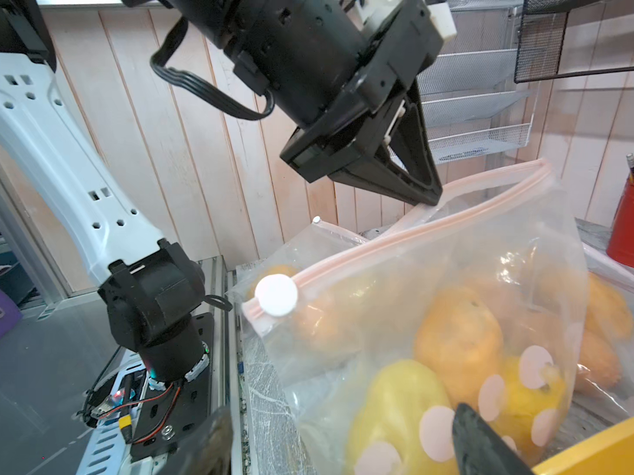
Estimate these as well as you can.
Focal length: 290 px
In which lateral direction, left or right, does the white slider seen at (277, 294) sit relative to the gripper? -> left
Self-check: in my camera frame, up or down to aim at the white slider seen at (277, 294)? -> up
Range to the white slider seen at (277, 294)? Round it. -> 0.12 m
